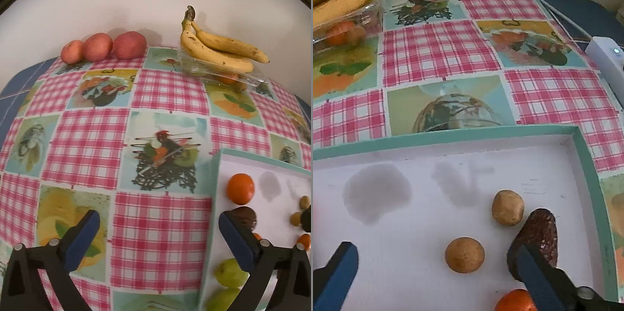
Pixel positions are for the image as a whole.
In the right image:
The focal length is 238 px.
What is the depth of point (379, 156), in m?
0.194
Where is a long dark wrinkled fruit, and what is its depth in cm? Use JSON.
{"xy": [537, 237], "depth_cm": 14.5}
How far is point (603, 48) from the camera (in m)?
0.211
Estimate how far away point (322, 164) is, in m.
0.195
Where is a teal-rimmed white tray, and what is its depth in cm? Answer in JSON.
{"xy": [588, 163], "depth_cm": 16.4}
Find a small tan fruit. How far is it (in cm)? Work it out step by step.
Location: (464, 254)
Edge pixels: (444, 255), (484, 255)
Apparent size = 484 - 444 = 40 px
True size ~ 2.7 cm
Distance from the camera = focal length * true size / apparent size = 238 * 2.7 / 40 = 16.1 cm
